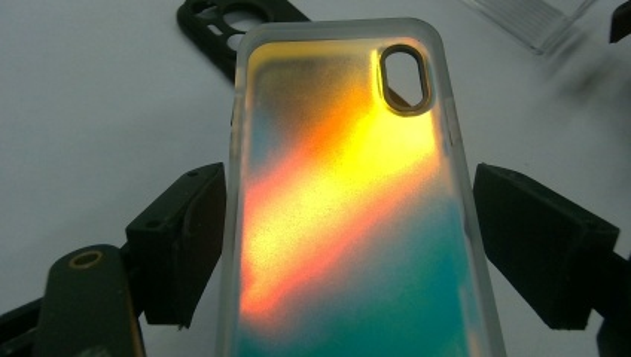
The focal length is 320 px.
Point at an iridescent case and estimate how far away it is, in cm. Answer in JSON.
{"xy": [356, 275], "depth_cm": 8.1}
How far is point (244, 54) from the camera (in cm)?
10.4
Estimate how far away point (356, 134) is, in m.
0.09
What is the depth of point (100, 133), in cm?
16.5
